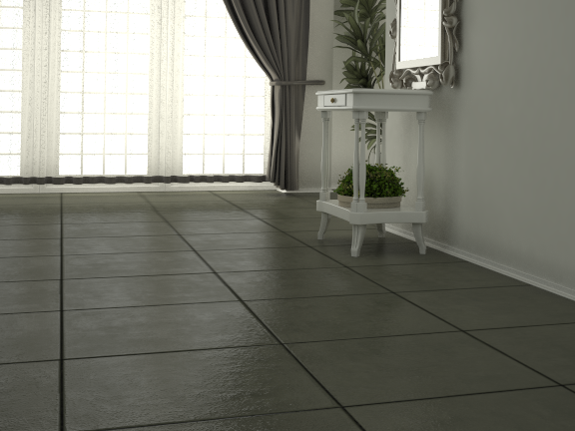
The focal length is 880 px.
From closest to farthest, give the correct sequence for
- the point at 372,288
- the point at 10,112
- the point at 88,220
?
1. the point at 372,288
2. the point at 88,220
3. the point at 10,112

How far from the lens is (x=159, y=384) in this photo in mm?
2294

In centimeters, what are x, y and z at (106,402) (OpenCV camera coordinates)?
(-42, 43, 216)

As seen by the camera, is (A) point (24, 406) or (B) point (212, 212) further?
(B) point (212, 212)

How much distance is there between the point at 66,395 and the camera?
2217mm

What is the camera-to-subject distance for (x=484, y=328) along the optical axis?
2840mm

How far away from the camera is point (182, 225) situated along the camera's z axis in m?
5.37

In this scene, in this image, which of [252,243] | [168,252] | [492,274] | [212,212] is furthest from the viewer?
[212,212]

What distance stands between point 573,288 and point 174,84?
4.66 m

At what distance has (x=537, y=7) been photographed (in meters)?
3.47

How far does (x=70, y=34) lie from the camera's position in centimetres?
698

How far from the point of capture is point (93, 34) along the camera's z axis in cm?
708

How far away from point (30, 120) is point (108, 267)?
342cm

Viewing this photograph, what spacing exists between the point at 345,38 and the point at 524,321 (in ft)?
15.3

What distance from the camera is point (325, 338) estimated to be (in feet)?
8.95

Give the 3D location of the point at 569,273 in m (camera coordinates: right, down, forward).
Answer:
(1.07, 0.23, 3.33)

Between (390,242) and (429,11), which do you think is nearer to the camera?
(429,11)

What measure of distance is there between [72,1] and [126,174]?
143 cm

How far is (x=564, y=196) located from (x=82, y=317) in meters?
1.81

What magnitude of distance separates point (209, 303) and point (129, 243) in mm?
1527

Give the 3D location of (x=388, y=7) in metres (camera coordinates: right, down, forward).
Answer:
(0.60, -1.24, 5.13)

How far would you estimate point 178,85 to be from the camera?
24.0ft

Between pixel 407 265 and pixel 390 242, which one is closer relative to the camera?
pixel 407 265
